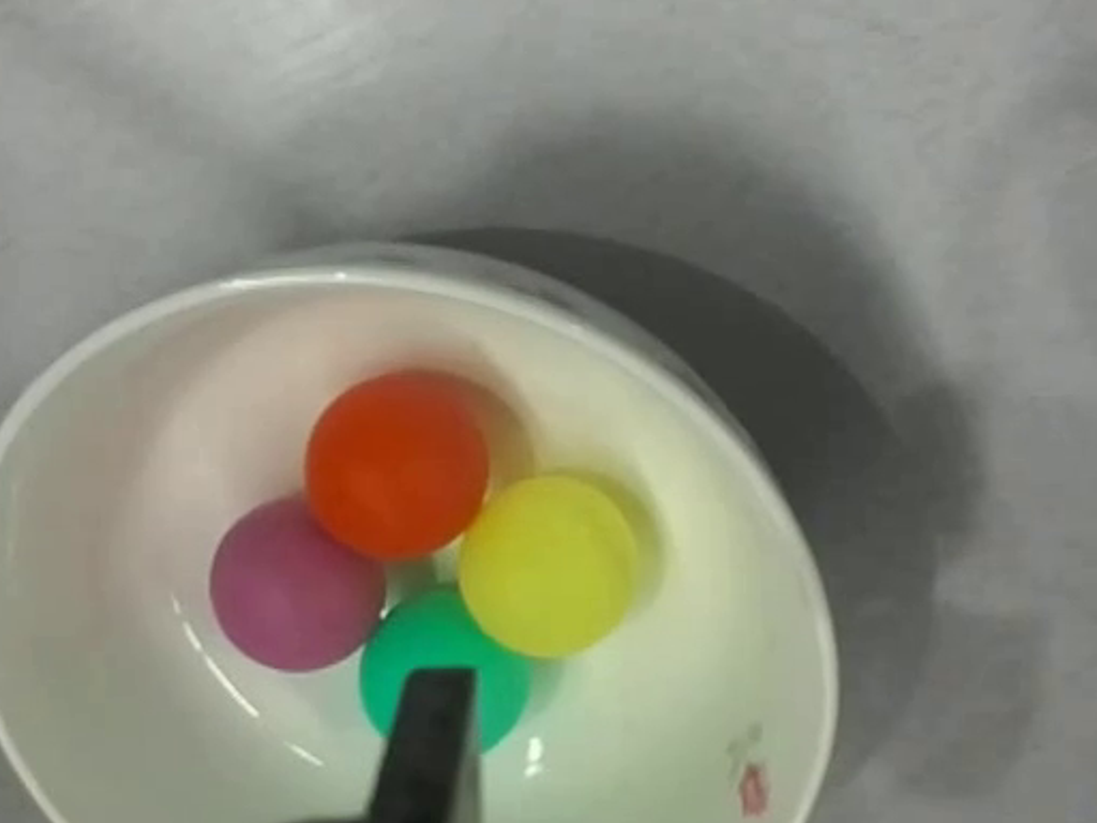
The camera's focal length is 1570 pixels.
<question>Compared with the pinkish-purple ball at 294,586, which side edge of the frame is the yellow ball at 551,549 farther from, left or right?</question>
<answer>Left.</answer>
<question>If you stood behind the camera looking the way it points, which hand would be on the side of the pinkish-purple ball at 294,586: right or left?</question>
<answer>Left.</answer>
